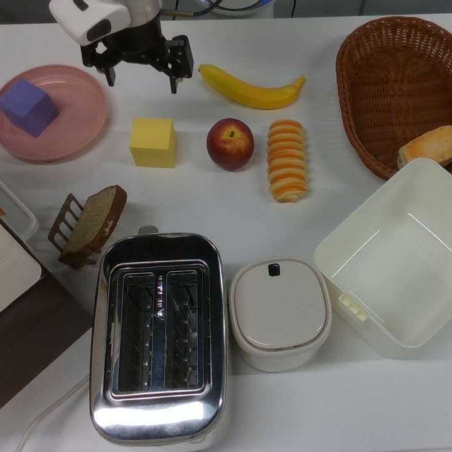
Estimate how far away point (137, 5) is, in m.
0.645
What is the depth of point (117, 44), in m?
0.712
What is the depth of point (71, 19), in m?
0.635
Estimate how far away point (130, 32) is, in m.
0.690
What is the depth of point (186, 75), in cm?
79.6
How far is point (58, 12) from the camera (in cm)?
64.0
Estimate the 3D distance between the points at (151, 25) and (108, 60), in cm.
10.6
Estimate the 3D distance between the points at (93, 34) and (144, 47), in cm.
8.3
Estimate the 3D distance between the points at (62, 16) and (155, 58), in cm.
15.1
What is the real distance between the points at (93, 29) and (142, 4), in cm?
6.3
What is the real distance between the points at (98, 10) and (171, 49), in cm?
14.1
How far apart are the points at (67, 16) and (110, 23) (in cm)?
4.7
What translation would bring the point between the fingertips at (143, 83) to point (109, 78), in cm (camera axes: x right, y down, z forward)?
-4.3, -0.1, -2.5
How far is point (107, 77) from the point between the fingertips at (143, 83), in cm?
5.3
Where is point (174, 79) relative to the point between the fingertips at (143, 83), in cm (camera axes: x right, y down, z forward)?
5.2, 0.0, -2.6
